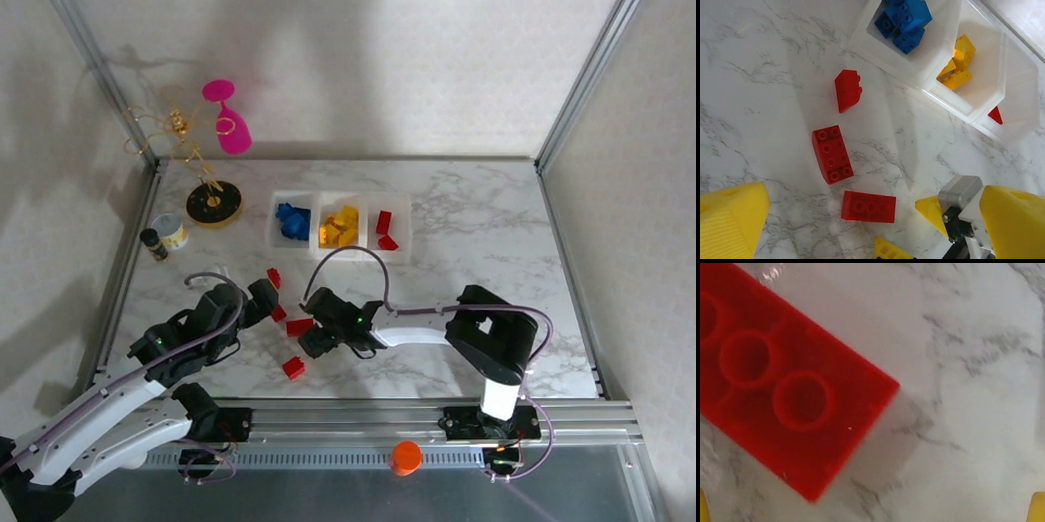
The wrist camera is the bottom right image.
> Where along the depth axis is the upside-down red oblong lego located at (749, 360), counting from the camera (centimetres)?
9.1 centimetres.
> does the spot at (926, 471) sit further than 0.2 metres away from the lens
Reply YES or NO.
NO.
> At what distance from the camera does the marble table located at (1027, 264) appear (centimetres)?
10.5 centimetres.
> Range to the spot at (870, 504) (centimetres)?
10.7 centimetres.
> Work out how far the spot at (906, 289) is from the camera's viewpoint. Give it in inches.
4.2 inches.
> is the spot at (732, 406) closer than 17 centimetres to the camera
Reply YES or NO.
YES.
